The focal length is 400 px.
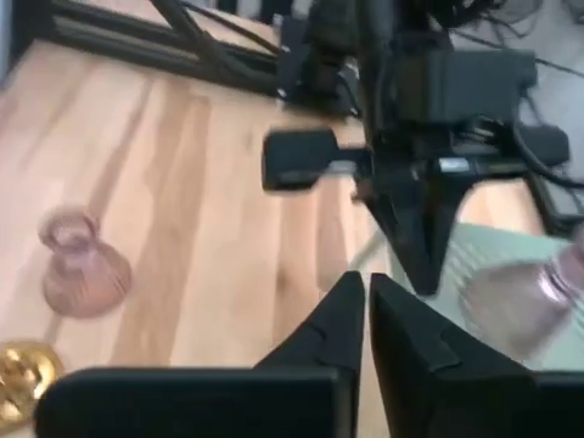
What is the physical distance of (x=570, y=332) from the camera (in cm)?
27.2

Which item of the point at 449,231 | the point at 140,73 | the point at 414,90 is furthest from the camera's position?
the point at 140,73

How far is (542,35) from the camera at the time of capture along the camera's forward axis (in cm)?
322.7

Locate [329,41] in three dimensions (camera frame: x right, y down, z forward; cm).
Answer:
(4.6, -21.8, 48.5)

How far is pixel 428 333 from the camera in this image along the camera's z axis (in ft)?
0.220

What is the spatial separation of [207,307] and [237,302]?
0.094 feet

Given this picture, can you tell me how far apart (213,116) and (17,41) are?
232 millimetres

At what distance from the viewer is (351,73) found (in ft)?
1.800

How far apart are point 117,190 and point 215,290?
0.152 metres

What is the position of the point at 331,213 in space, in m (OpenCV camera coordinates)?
(0.049, -0.006, 0.482)

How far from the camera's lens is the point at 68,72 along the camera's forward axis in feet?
1.676

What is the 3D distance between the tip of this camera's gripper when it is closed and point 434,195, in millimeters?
129

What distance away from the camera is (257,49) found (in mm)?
608

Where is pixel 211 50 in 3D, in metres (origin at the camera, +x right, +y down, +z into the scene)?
(-0.103, -0.217, 0.521)

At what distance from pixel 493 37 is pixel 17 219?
11.228 feet

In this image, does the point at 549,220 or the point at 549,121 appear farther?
the point at 549,121

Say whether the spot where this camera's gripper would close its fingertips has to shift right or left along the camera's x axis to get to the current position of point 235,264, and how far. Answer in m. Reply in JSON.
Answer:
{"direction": "left", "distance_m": 0.078}

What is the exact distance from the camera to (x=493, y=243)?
303mm

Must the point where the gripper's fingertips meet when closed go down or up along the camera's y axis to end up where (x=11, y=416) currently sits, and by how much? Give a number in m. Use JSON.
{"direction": "down", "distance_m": 0.122}

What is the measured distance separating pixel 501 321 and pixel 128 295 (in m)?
0.312

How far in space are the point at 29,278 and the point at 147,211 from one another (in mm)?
117

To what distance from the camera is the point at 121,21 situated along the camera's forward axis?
554 mm

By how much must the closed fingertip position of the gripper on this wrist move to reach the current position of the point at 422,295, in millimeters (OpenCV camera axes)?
(54, 24, 113)

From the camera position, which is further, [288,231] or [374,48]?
[288,231]

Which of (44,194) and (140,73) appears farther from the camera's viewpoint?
(140,73)

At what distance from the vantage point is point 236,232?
436 mm

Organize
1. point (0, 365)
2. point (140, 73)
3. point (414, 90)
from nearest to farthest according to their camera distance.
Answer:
point (414, 90) < point (0, 365) < point (140, 73)
